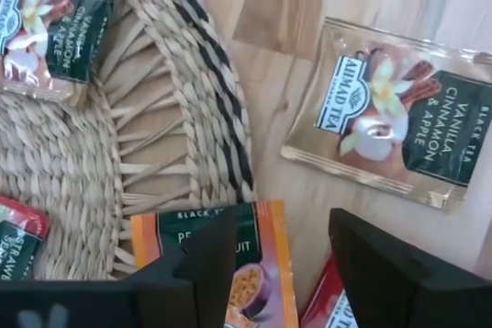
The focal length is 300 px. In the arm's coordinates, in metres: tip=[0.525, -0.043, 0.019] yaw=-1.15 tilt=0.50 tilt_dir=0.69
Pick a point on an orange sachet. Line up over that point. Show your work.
Orange sachet: at (253, 262)
Going straight down, the gripper lands at: (285, 215)
Error right in the image ≈ -0.013 m
Error up in the image ≈ -0.020 m
Image right, in the arm's axes = (cos(yaw), sin(yaw)) = (cos(-1.15), sin(-1.15)) = (0.408, -0.913)
Image up, in the arm's axes = (-sin(yaw), cos(yaw)) = (0.913, 0.408)
Move = error right × image right + error up × image up = -0.013 × (0.408, -0.913) + (-0.020) × (0.913, 0.408) = (-0.024, 0.004) m
Target = tip + move = (0.525, -0.043) + (-0.024, 0.004) = (0.501, -0.039) m
Distance to move = √((-0.024)² + 0.004²) = 0.024 m
Lined up already (within 0.02 m)? 0.024 ≥ 0.02, so no
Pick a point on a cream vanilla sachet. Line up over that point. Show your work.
Cream vanilla sachet: at (399, 114)
Going straight down, the gripper lands at: (285, 215)
Error right in the image ≈ 0.049 m
Error up in the image ≈ 0.043 m
Image right, in the arm's axes = (cos(yaw), sin(yaw)) = (cos(-1.15), sin(-1.15)) = (0.408, -0.913)
Image up, in the arm's axes = (-sin(yaw), cos(yaw)) = (0.913, 0.408)
Move = error right × image right + error up × image up = 0.049 × (0.408, -0.913) + 0.043 × (0.913, 0.408) = (0.059, -0.027) m
Target = tip + move = (0.525, -0.043) + (0.059, -0.027) = (0.584, -0.070) m
Distance to move = √(0.059² + (-0.027)²) = 0.065 m
Lined up already (within 0.02 m)? 0.065 ≥ 0.02, so no
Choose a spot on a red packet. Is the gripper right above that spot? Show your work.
Red packet: at (325, 303)
Going straight down, the gripper lands at: (285, 215)
Error right in the image ≈ 0.017 m
Error up in the image ≈ -0.038 m
Image right, in the arm's axes = (cos(yaw), sin(yaw)) = (cos(-1.15), sin(-1.15)) = (0.408, -0.913)
Image up, in the arm's axes = (-sin(yaw), cos(yaw)) = (0.913, 0.408)
Move = error right × image right + error up × image up = 0.017 × (0.408, -0.913) + (-0.038) × (0.913, 0.408) = (-0.028, -0.031) m
Target = tip + move = (0.525, -0.043) + (-0.028, -0.031) = (0.497, -0.074) m
Distance to move = √((-0.028)² + (-0.031)²) = 0.042 m
Lined up (within 0.02 m)? 0.042 ≥ 0.02, so no
